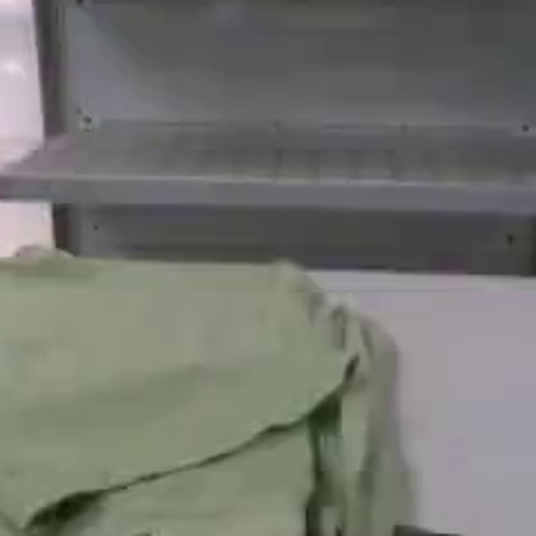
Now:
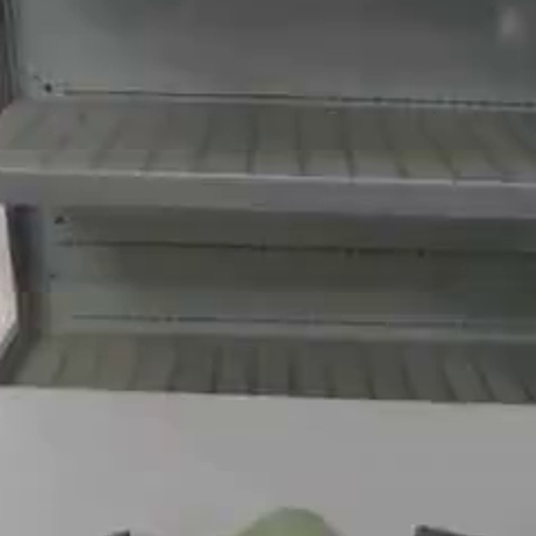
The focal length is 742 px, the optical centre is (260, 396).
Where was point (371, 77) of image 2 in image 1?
[350, 107]
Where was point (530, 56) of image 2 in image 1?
[481, 89]
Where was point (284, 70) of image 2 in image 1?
[278, 102]
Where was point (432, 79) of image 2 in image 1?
[400, 108]
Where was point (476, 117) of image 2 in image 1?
[433, 138]
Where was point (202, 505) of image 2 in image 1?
[123, 299]
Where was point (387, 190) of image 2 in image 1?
[339, 190]
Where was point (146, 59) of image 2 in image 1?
[167, 95]
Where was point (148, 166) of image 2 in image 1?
[158, 172]
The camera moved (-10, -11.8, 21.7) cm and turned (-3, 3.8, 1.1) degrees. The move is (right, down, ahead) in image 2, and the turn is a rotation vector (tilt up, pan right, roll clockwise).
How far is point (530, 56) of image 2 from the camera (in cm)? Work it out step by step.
Same point in image 1: (481, 89)
Lens distortion: small
Corrected for the turn = (481, 89) rotated by (3, -3.8, -1.1) degrees = (427, 44)
Disparity in x = 427 - 530 = -103 px
Pixels from centre = 427 - 260 = 167 px
Depth = (focal length · move right - pixels from centre · move ahead) / disparity = (742 · (-10) - 167 · 21.7) / (-103) = (-7420 - 3623.9) / (-103) = -11043.9 / (-103) = 107.2 cm
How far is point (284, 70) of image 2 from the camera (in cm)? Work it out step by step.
Same point in image 1: (278, 102)
Lens distortion: small
Corrected for the turn = (278, 102) rotated by (3, -3.8, -1.1) degrees = (222, 56)
Disparity in x = 222 - 284 = -62 px
Pixels from centre = 222 - 260 = -38 px
Depth = (focal length · move right - pixels from centre · move ahead) / disparity = (742 · (-10) - (-38) · 21.7) / (-62) = (-7420 - (-824.6)) / (-62) = -6595.4 / (-62) = 106.4 cm
